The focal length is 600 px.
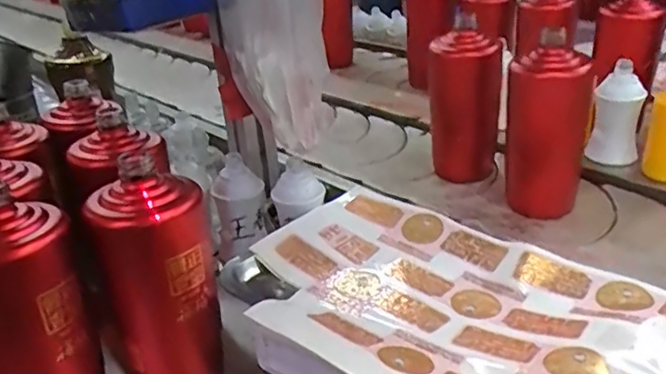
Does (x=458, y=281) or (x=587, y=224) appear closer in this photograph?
(x=458, y=281)

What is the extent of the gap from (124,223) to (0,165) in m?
0.124

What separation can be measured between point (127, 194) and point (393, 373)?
22.1 centimetres

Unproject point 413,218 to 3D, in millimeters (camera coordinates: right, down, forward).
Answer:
(81, 32, 596)

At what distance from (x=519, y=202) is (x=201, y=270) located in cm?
36.0

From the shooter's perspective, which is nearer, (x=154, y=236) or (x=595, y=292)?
(x=154, y=236)

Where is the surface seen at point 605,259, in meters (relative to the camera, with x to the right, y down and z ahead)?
(0.275, 0.073, 0.595)

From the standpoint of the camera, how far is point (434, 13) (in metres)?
0.974

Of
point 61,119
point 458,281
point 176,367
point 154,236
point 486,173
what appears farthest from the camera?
point 486,173

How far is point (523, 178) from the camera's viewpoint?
630 mm

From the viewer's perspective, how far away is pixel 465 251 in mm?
544

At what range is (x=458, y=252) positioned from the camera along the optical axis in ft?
1.787

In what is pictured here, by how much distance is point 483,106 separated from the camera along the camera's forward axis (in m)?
0.701

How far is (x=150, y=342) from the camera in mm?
455

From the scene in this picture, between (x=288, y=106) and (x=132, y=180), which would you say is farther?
(x=288, y=106)

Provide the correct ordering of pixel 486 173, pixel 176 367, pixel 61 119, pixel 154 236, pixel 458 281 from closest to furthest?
pixel 154 236 → pixel 176 367 → pixel 458 281 → pixel 61 119 → pixel 486 173

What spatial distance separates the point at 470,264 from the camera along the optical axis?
531 millimetres

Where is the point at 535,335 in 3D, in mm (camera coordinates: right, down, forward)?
(152, 112, 443)

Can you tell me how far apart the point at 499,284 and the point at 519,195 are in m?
0.158

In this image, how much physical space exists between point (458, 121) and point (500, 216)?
129mm

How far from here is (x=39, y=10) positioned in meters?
1.445

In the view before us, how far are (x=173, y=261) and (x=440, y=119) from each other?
1.297 feet

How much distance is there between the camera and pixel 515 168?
0.633 m
